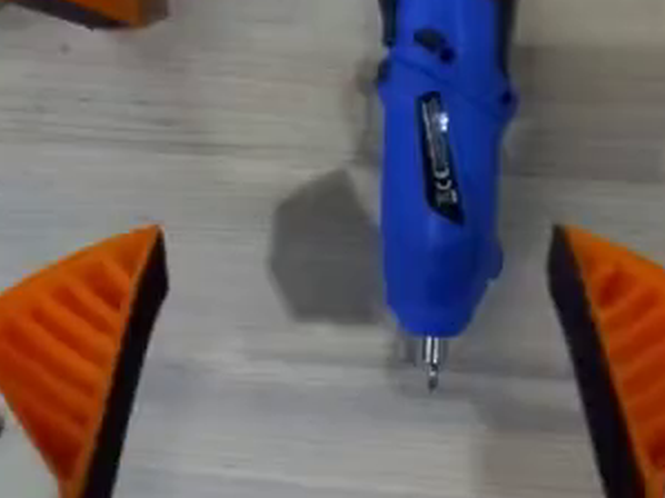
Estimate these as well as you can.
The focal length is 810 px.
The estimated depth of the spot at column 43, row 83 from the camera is 14.3 inches.
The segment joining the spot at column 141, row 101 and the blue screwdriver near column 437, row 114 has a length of 5.4 inches.
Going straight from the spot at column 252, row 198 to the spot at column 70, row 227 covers 3.3 inches.
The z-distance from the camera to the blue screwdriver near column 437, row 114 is 12.0 inches.
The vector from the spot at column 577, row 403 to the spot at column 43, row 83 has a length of 10.9 inches.
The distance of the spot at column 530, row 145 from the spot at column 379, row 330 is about 4.1 inches.
